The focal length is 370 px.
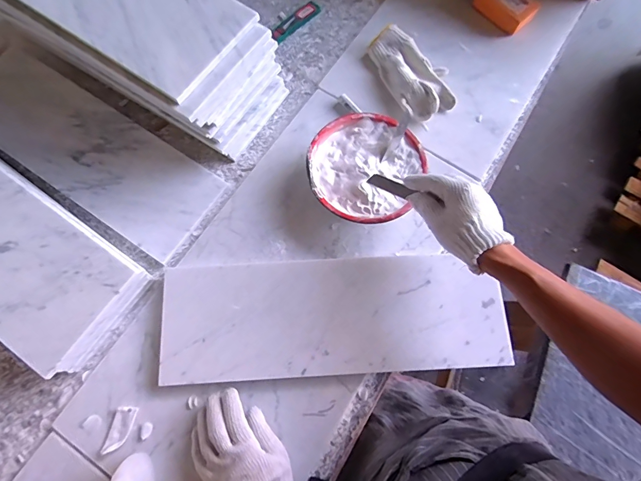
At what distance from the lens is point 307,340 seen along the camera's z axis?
0.482 metres

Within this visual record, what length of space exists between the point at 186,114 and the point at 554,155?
142.3 centimetres

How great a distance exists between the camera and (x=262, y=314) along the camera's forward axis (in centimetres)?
48.8

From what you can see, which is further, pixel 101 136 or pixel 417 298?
pixel 101 136

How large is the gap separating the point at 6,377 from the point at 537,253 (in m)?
1.497

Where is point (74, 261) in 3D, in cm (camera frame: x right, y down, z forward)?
(-30.7, 2.7, 46.2)

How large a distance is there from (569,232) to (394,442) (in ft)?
3.985

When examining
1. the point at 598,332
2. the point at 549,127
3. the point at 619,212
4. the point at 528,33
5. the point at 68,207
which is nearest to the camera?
the point at 598,332

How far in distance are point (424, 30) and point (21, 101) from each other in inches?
26.84

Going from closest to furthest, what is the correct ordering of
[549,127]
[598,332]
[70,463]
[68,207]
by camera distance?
[598,332], [70,463], [68,207], [549,127]

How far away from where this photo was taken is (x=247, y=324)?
486mm

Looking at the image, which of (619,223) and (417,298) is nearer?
(417,298)

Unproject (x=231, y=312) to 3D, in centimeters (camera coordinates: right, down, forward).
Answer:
(-11.9, 9.6, 49.1)

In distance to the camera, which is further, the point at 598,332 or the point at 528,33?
the point at 528,33

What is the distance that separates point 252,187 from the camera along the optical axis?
0.563m

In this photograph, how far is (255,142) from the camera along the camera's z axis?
595 mm

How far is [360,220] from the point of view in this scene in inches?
19.65

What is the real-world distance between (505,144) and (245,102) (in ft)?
1.368

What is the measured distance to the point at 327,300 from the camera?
0.495 metres

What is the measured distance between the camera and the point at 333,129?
1.793 ft

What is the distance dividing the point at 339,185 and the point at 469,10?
435mm

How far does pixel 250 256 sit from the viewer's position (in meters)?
0.526

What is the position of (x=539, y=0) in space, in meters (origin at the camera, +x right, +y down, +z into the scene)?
(0.373, -0.409, 0.628)
